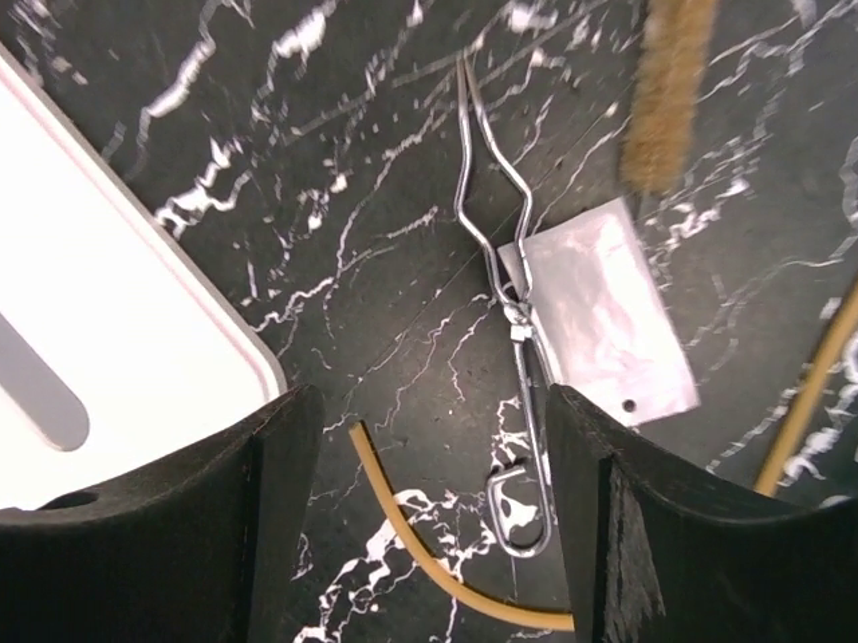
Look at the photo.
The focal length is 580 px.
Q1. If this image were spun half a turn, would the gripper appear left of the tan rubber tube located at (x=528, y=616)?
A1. No.

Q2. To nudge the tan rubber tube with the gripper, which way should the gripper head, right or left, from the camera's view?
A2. Right.

